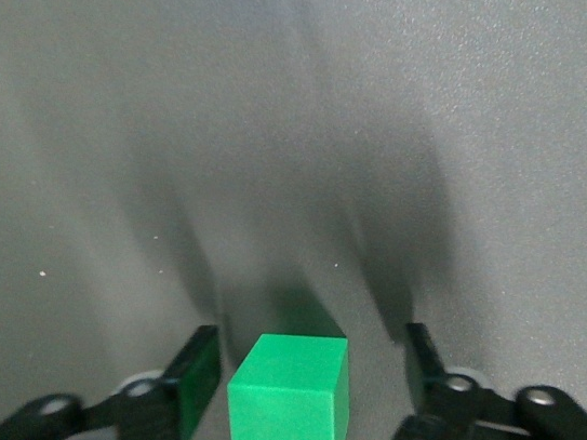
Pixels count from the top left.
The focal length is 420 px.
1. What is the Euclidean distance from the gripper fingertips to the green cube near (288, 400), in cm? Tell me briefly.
Estimated at 3.6 cm.
